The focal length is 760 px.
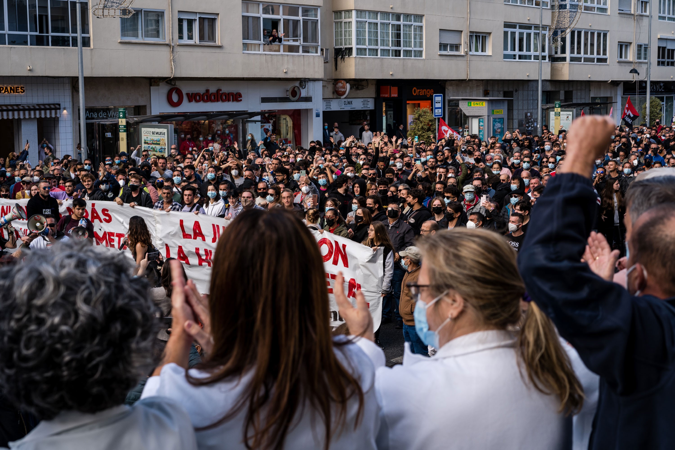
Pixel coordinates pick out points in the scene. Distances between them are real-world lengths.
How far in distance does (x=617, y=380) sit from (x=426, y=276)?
612 millimetres

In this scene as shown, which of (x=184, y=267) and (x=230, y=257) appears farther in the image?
(x=184, y=267)

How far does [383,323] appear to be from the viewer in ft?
32.6

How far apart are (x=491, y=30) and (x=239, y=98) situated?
15453 mm

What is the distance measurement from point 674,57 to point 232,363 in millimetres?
57485

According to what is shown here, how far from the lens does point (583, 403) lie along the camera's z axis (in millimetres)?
2244

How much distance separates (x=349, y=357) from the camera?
2111 millimetres

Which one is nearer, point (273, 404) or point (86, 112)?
point (273, 404)

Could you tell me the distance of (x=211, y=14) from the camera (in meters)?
29.5

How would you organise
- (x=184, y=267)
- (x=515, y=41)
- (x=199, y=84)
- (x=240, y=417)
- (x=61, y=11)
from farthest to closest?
(x=515, y=41), (x=199, y=84), (x=61, y=11), (x=184, y=267), (x=240, y=417)

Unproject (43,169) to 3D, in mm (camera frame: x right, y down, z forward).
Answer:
(-7027, -1318, 18156)

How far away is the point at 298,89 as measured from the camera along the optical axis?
108 feet

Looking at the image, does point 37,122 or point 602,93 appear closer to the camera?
point 37,122

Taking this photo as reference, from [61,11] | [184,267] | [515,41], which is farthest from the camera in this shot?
[515,41]

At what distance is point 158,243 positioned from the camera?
35.3 ft

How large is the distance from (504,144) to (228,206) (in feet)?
58.6

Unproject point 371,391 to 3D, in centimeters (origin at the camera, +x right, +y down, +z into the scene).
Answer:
(9, 46, 209)

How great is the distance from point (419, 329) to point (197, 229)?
8186 millimetres

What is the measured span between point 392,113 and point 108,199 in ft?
84.3

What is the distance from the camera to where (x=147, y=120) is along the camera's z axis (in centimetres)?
2377

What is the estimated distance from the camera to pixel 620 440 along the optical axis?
198cm

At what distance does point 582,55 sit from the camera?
4484cm

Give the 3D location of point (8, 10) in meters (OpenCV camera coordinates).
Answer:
(-10.53, -6.87, 24.36)
